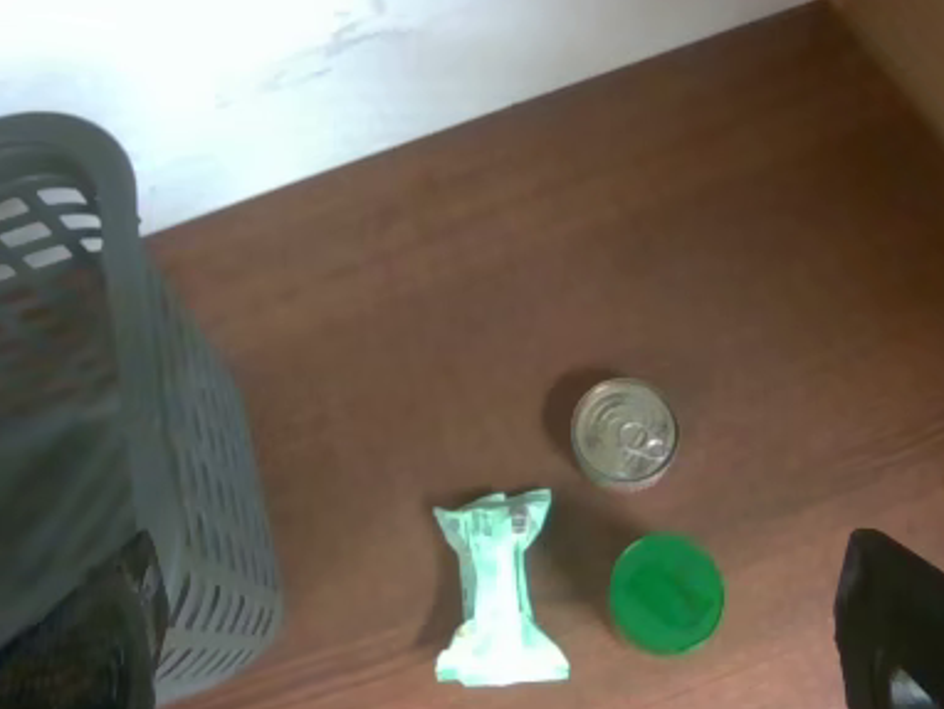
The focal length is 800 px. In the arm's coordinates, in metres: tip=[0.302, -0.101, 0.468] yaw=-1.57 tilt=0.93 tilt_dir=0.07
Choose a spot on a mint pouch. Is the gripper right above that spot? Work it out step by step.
Mint pouch: pixel (502, 653)
Going straight down, the gripper lands at: (569, 689)
Gap right in the image ≈ -0.041 m
Gap up in the image ≈ 0.020 m
Image right, in the arm's axes = (cos(yaw), sin(yaw)) = (cos(-1.57), sin(-1.57)) = (0.001, -1.000)
Image up, in the arm's axes = (-sin(yaw), cos(yaw)) = (1.000, 0.001)
Move = gap right · image right + gap up · image up = -0.041 · (0.001, -1.000) + 0.020 · (1.000, 0.001) = (0.020, 0.041) m
New position = tip + move = (0.302, -0.101) + (0.020, 0.041) = (0.322, -0.060) m
Distance to move = √(0.020² + 0.041²) = 0.046 m
Lined up (within 0.02 m)? 0.046 ≥ 0.02, so no
